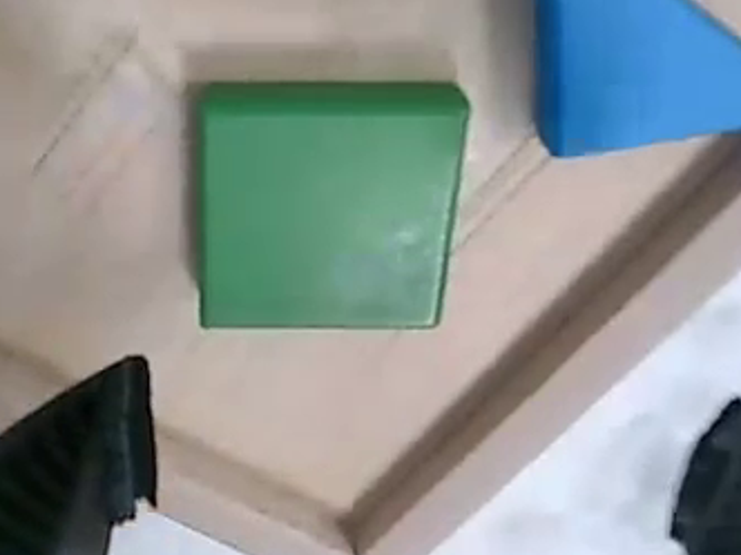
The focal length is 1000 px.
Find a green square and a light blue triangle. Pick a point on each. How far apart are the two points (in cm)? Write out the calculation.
Green square: at (331, 201), depth: about 14.3 cm
Light blue triangle: at (634, 43), depth: about 12.9 cm
Difference across the image: about 4.2 cm
Depth difference = 14.3 - 12.9 = 1.4 cm
Distance = sqrt(difference across the image^2 + depth difference^2) = sqrt(4.2^2 + 1.4^2) = 4.4 cm
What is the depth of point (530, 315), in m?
0.157
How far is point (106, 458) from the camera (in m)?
0.115
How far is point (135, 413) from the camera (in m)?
0.121
